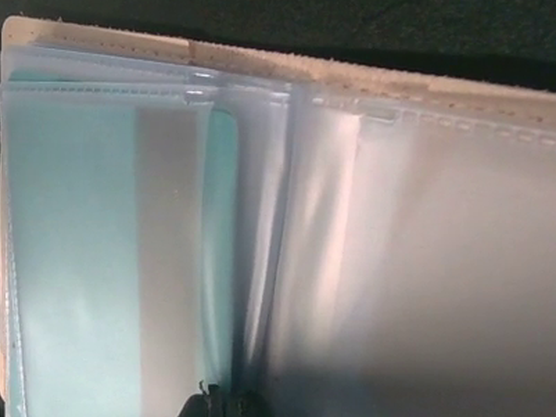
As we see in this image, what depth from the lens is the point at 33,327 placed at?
0.123 m

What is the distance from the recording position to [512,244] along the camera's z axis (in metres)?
0.069

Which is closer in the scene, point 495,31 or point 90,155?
point 495,31

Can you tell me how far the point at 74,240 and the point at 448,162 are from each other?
7.7cm

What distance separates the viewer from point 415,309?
0.077 meters

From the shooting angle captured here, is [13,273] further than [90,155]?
Yes

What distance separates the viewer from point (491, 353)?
0.239ft

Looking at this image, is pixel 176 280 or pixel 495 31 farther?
pixel 176 280

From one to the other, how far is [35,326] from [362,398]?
8.1 centimetres

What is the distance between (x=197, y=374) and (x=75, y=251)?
0.126ft

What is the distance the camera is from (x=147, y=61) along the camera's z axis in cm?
9.5

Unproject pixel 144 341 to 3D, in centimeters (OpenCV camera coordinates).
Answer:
(-2.6, 2.6, 10.3)

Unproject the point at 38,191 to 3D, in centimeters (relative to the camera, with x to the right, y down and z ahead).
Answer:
(-5.3, -0.4, 11.5)

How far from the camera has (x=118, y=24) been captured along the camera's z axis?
10.7 cm

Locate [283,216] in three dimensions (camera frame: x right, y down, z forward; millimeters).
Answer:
(1, 1, 86)

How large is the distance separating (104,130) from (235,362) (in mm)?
49

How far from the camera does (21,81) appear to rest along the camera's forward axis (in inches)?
4.51

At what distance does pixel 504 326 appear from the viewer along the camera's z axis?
0.071 m

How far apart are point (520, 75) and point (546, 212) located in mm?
16

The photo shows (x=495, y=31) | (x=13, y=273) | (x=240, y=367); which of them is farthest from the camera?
(x=13, y=273)

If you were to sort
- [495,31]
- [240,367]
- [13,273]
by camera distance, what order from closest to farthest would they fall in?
[495,31] → [240,367] → [13,273]

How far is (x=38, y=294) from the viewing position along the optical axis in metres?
0.120
